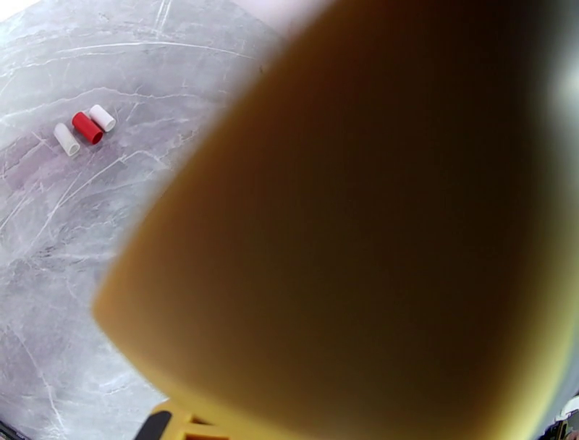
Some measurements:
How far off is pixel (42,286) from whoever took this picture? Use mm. It's roughly 181 mm from the lens.
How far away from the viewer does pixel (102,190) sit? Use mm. Pixel (102,190) sits about 236 mm away.
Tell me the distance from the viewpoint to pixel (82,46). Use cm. Approximately 26.8 cm.
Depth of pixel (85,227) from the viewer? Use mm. The camera is 219 mm from pixel (85,227).
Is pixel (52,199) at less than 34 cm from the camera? yep
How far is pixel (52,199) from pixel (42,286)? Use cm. Close to 7.9 cm.
